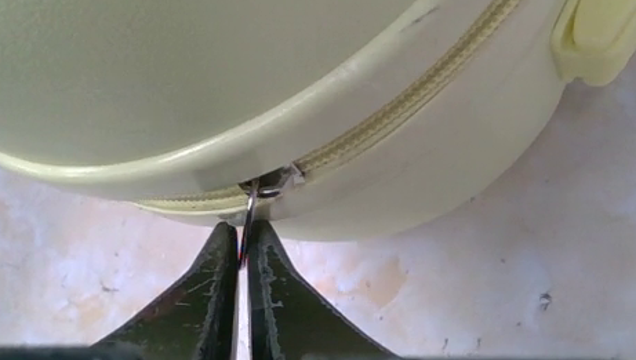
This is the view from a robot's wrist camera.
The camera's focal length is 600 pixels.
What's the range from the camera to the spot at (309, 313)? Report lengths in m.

Estimated at 0.090 metres.

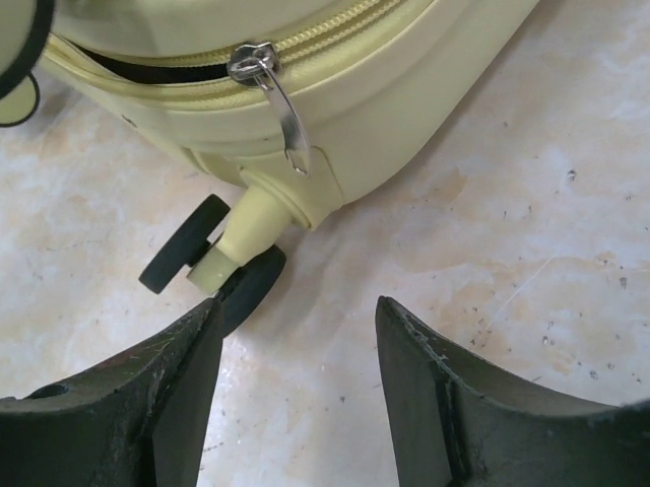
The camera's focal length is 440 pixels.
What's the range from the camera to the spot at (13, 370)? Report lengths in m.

Estimated at 0.268 metres.

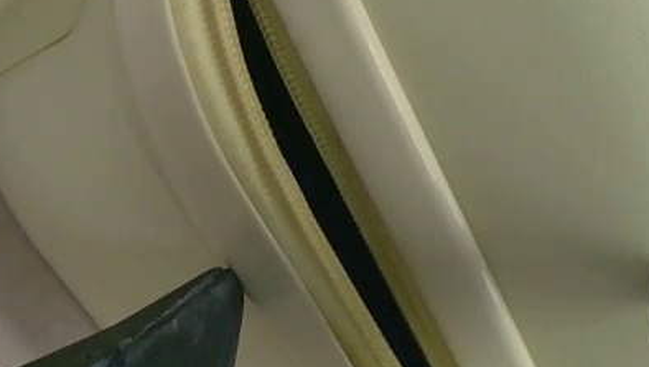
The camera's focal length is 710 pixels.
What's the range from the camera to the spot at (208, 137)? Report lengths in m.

Estimated at 0.137 metres.

